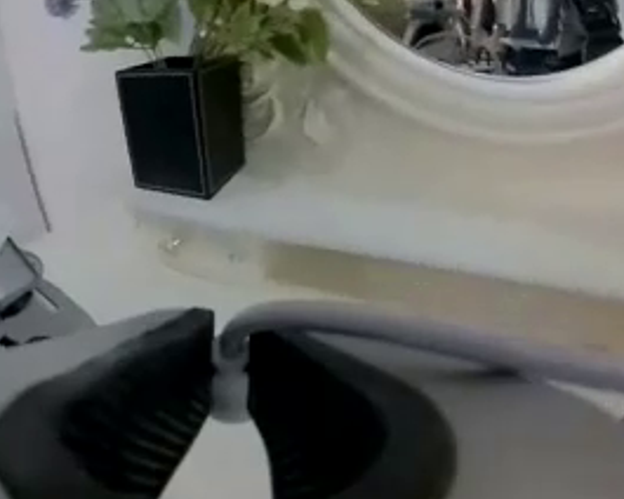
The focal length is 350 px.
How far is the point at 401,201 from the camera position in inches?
12.94

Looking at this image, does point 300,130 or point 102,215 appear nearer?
point 300,130

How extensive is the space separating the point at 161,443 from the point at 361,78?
1.001 ft

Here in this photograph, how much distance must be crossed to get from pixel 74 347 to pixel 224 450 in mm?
199

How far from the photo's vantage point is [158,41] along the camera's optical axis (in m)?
0.300

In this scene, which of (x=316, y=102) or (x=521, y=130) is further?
(x=316, y=102)

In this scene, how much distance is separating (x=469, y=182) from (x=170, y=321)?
310 mm

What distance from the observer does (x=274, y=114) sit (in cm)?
35.9

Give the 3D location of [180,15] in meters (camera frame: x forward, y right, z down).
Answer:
(0.302, -0.135, -0.243)

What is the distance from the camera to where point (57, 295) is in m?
0.165

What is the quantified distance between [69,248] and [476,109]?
0.482 meters

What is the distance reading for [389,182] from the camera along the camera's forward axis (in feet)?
1.180

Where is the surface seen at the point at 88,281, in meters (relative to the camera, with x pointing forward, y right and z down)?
(0.357, -0.242, 0.048)

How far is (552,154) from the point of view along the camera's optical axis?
0.293m

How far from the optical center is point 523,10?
27.0cm

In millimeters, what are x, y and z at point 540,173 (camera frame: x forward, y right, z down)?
(307, 209, -57)

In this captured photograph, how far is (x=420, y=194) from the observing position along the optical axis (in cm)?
34.4

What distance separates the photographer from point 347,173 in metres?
0.370

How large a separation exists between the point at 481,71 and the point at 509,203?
0.125 metres

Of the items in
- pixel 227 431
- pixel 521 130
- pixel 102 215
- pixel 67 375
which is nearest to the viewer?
pixel 67 375

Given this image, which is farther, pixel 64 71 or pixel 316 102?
pixel 64 71

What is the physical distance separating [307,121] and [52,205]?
80.4 cm

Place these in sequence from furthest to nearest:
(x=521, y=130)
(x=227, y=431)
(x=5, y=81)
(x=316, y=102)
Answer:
(x=5, y=81) → (x=316, y=102) → (x=521, y=130) → (x=227, y=431)
